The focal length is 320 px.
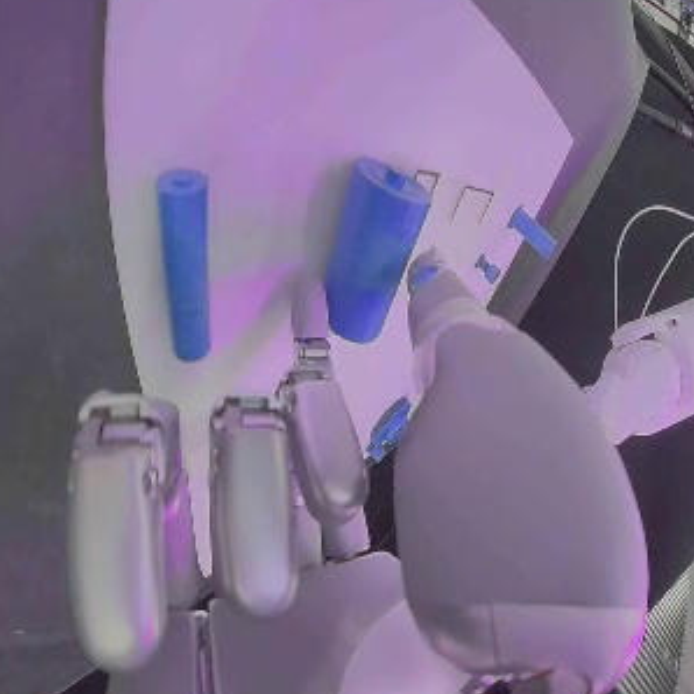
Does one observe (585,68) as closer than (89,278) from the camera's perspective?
No

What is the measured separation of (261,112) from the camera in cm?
8.3

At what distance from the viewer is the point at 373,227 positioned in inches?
4.40

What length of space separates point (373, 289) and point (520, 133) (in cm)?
15.9

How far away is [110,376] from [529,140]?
0.912ft

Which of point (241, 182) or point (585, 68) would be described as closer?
point (241, 182)

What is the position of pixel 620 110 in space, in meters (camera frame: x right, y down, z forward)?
(0.417, -0.308, 0.327)

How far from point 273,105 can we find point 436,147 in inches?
3.51

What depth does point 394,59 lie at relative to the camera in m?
0.098

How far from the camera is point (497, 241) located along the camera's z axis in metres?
0.261

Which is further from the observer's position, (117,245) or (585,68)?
(585,68)

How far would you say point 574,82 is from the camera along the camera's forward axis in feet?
0.622

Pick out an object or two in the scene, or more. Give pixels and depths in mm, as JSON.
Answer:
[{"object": "thick blue cylinder", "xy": [373, 245], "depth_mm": 116}, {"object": "thin blue cylinder", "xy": [182, 261], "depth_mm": 80}]

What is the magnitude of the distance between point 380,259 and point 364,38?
6.4cm

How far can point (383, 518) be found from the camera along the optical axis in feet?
2.951

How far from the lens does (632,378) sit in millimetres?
256

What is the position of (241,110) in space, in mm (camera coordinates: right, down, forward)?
(-31, -54, 79)

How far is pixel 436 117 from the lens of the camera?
0.128 metres
